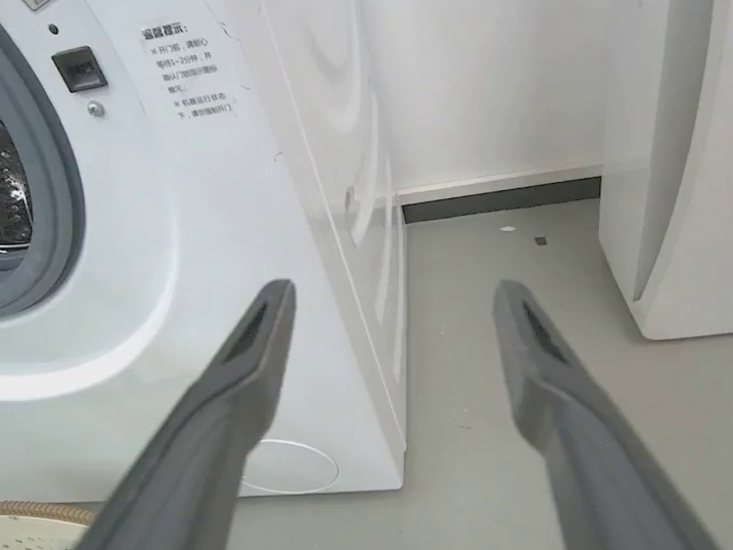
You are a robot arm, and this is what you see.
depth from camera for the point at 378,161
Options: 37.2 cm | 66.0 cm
66.0 cm

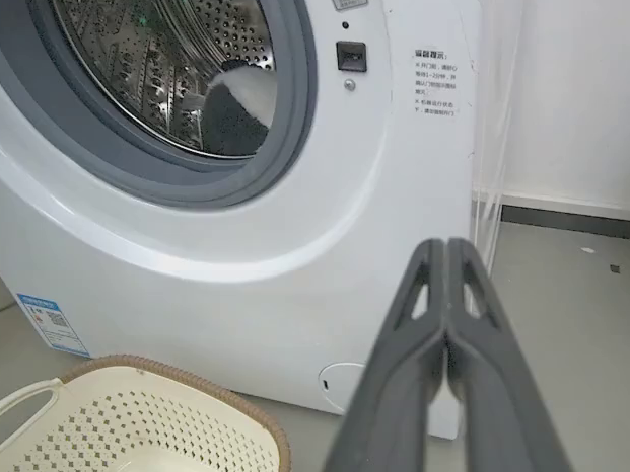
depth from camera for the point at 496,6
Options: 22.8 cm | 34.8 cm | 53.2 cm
34.8 cm

